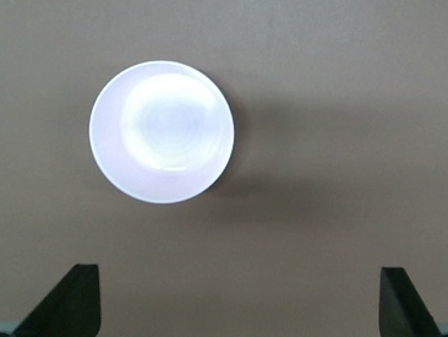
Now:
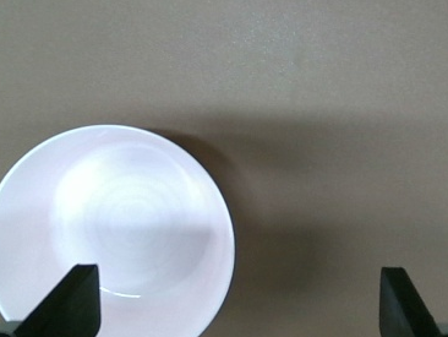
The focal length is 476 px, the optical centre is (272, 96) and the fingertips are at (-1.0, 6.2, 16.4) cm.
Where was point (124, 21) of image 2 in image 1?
out of view
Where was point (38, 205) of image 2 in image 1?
[116, 111]
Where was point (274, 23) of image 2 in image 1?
out of view
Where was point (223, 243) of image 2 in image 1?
[226, 138]
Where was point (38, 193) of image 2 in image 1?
[117, 103]
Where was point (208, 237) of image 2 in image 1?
[217, 134]
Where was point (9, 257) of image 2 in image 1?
[103, 140]
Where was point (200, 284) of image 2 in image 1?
[212, 162]
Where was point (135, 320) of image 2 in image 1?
[173, 181]
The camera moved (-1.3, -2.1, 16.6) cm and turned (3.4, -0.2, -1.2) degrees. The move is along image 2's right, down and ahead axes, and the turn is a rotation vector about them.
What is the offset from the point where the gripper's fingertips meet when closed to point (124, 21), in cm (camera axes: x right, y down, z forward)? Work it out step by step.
Match in image 1: out of view, so can't triangulate
Depth ≈ 26.8 cm
Right of the camera = (x - centre x) * depth / focal length = (124 - 272) * 26.8 / 476 = -8.3 cm
Down from the camera = (y - centre y) * depth / focal length = (21 - 96) * 26.8 / 476 = -4.2 cm
Offset = (right, down, depth) - fingertips = (-8.3, -4.2, 26.8) - (-1.0, 6.2, 16.4) = (-7.3, -10.4, 10.4) cm
Between the fingers? no
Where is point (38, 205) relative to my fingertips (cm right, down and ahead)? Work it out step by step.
Match in image 1: (116, 111)
Lens distortion: small
Without the rotation = (116, 111) rotated by (-3.4, 0.2, 1.2) degrees = (117, 136)
Parallax in x = 117 - 38 = 79 px
Pixels from centre = 117 - 272 = -155 px
Depth = (focal length * move right - pixels from centre * move ahead) / parallax = (476 * (-1.3) - (-155) * 16.6) / 79 = (-618.8 - (-2573)) / 79 = 1954.2 / 79 = 24.7 cm
Right of the camera = (x - centre x) * depth / focal length = (38 - 272) * 24.7 / 476 = -12.1 cm
Down from the camera = (y - centre y) * depth / focal length = (205 - 96) * 24.7 / 476 = 5.7 cm
Offset = (right, down, depth) - fingertips = (-12.1, 5.7, 24.7) - (-1.0, 6.2, 16.4) = (-11.1, -0.5, 8.3) cm
Between the fingers? no
